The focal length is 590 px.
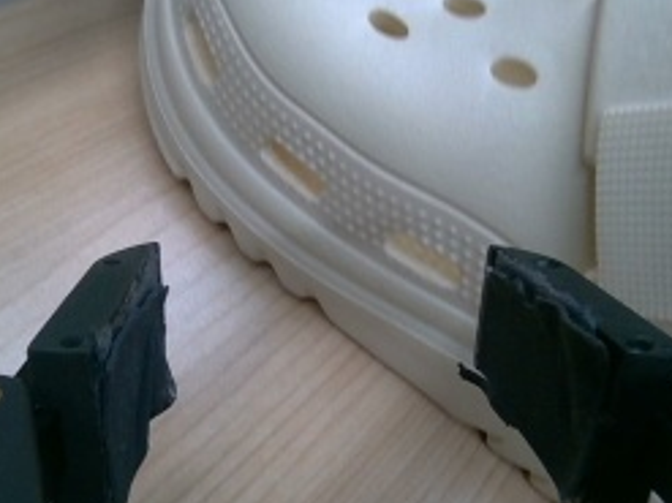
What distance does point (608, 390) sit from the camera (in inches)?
2.99

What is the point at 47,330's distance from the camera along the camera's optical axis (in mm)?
72

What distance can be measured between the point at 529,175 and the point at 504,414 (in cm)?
4.7

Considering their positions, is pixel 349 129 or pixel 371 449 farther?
pixel 371 449

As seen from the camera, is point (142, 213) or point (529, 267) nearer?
point (529, 267)

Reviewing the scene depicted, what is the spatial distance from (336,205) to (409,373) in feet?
0.171

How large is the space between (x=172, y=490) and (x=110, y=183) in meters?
0.083

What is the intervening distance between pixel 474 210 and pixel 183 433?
84mm

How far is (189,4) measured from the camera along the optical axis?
0.145 meters

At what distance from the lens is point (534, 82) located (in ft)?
0.390

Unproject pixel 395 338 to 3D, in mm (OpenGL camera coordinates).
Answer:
(15, -22, -151)

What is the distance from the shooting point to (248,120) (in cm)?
14.0

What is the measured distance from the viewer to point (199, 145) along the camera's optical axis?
0.151m

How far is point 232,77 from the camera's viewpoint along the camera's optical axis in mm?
139

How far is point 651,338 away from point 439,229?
57 mm

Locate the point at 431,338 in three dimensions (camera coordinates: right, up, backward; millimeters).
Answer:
(22, -21, -145)

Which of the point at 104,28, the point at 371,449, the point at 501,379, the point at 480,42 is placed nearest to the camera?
the point at 501,379

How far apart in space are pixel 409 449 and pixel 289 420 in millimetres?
33

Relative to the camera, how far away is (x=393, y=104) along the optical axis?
4.96 inches

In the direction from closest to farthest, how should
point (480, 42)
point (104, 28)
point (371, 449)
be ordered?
point (480, 42) < point (371, 449) < point (104, 28)

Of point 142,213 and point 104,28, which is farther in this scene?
point 104,28

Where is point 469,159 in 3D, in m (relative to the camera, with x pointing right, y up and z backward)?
(0.026, 0.018, -0.123)

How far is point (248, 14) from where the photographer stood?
0.440 ft
